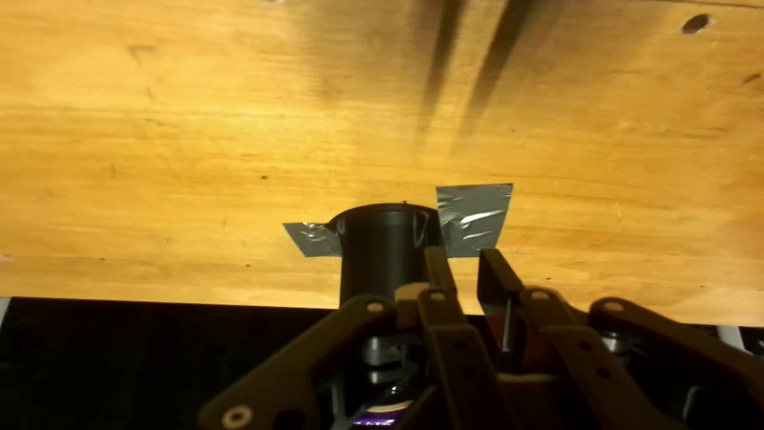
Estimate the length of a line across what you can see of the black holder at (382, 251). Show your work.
Physical span ≈ 7.6 cm
Edge pixels: (342, 260), (442, 240)
Span in the image = √((442 - 342)² + (260 - 240)²) = 102 px
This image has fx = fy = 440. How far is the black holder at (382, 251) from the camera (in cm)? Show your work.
Depth = focal length × physical span / span in the image = 440 × 7.6 / 102 = 32.8 cm
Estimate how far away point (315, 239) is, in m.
0.360
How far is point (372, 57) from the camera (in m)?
0.187
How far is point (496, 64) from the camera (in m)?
0.190
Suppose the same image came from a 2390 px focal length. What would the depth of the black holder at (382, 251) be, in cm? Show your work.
Depth = focal length × physical span / span in the image = 2390 × 7.6 / 102 = 178.1 cm
